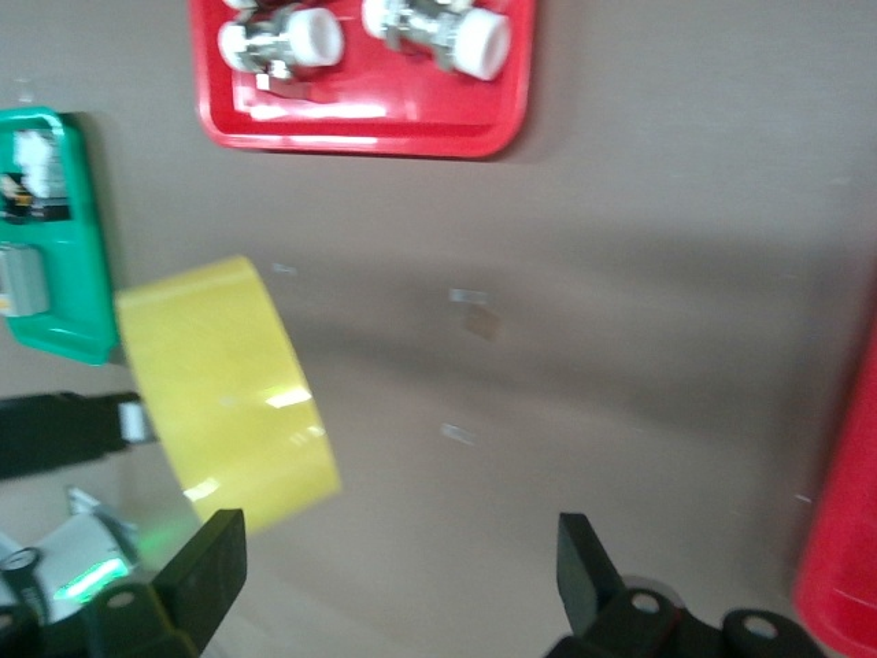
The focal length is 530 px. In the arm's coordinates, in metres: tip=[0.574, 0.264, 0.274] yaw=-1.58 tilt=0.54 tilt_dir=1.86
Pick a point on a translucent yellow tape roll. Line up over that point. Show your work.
Translucent yellow tape roll: at (211, 355)
Where the gripper would land: (606, 322)
Gap right in the picture: about -0.100 m
Gap up in the picture: about 0.036 m, after correcting for the viewing angle (in raw pixels, the point is below the landing spot)
Picture right, in the arm's axes = (cos(yaw), sin(yaw)) = (cos(-1.58), sin(-1.58)) = (-0.009, -1.000)
Picture up, in the arm's axes = (-sin(yaw), cos(yaw)) = (1.000, -0.009)
Move = gap right * picture right + gap up * picture up = -0.100 * (-0.009, -1.000) + 0.036 * (1.000, -0.009) = (0.037, 0.100) m
New position = tip + move = (0.574, 0.264) + (0.037, 0.100) = (0.611, 0.364) m
Length of the move = sqrt(0.037^2 + 0.100^2) = 0.107 m
Lined up already (within 0.02 m)? 0.107 >= 0.02, so no
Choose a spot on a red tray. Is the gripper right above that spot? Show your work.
Red tray: at (385, 102)
Where the gripper would land: (606, 322)
Gap right in the picture: about -0.191 m
Gap up in the picture: about 0.169 m
Picture right, in the arm's axes = (cos(yaw), sin(yaw)) = (cos(-1.58), sin(-1.58)) = (-0.009, -1.000)
Picture up, in the arm's axes = (-sin(yaw), cos(yaw)) = (1.000, -0.009)
Move = gap right * picture right + gap up * picture up = -0.191 * (-0.009, -1.000) + 0.169 * (1.000, -0.009) = (0.171, 0.189) m
New position = tip + move = (0.574, 0.264) + (0.171, 0.189) = (0.745, 0.453) m
Length of the move = sqrt(0.171^2 + 0.189^2) = 0.255 m
Lined up (within 0.02 m)? 0.255 >= 0.02, so no
